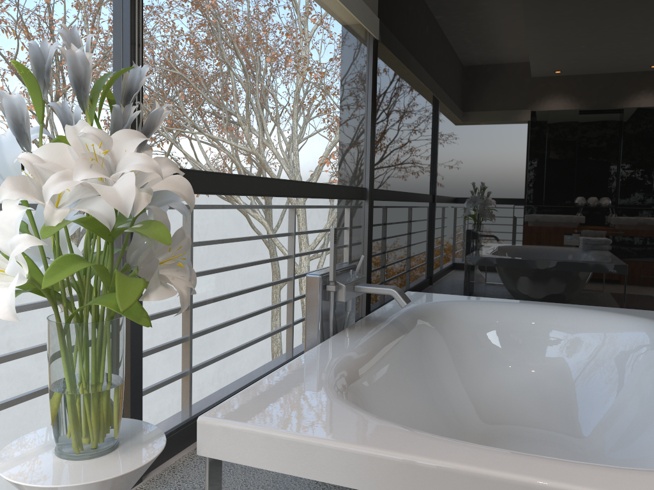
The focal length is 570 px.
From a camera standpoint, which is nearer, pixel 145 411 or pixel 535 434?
pixel 535 434

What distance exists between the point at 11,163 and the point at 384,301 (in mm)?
3480

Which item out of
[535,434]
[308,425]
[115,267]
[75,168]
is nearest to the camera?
[75,168]

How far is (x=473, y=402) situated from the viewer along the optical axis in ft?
8.11

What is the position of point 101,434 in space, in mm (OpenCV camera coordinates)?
(-424, 368, 1067)

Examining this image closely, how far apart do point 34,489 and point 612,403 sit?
7.02 ft

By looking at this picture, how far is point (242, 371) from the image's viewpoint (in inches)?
135

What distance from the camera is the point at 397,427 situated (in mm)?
1180

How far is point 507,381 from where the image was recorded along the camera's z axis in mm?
2577

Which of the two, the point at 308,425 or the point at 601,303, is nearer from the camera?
the point at 308,425

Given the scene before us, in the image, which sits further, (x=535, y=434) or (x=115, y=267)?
(x=535, y=434)

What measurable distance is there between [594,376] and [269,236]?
328 cm

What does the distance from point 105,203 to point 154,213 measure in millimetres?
121

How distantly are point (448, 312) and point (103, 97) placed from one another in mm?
1994

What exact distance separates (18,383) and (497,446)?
6.60ft

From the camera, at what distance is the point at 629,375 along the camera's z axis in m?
2.31

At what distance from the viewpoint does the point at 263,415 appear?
4.03 ft

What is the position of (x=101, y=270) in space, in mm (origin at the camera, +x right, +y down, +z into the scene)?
(-404, 55, 1013)

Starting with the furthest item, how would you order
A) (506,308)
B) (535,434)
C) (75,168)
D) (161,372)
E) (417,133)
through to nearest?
(417,133)
(161,372)
(506,308)
(535,434)
(75,168)

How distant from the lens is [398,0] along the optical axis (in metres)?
4.14

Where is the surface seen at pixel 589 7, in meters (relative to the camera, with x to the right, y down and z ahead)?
(1.71, -1.51, 3.69)

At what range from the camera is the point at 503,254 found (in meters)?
3.96

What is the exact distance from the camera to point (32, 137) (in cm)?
108
